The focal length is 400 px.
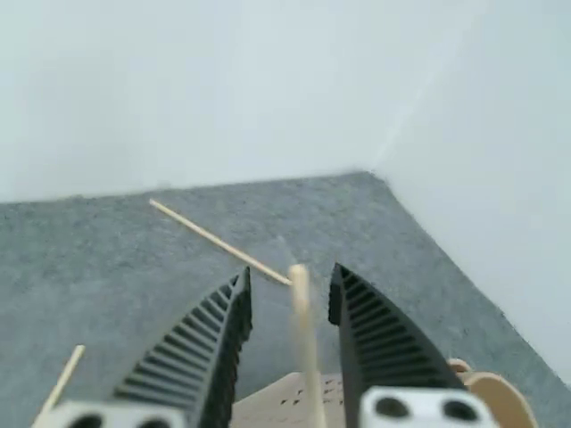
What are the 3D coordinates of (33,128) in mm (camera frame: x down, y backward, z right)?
(-74, -364, -219)

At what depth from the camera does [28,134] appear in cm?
36.0

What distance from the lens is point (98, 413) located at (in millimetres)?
71

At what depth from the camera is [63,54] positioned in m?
0.358

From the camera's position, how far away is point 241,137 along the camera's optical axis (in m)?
0.513

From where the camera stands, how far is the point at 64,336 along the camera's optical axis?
27.3cm

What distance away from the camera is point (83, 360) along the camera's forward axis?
0.270 metres

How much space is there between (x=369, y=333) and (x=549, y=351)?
0.575 metres

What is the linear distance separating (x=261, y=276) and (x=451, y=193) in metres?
0.378

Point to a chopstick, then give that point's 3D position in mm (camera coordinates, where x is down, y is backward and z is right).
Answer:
(213, 239), at (25, -365, -58)

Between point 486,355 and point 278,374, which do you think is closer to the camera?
point 278,374

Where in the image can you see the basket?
[308,396]

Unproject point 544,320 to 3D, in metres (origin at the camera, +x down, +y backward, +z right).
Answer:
(0.146, -0.541, 0.357)

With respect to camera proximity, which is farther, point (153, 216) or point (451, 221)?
point (451, 221)

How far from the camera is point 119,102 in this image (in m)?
0.411

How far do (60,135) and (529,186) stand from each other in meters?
0.553

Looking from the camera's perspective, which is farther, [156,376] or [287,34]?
[287,34]

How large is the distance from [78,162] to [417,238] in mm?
390

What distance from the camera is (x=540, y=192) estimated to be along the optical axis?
0.519 meters
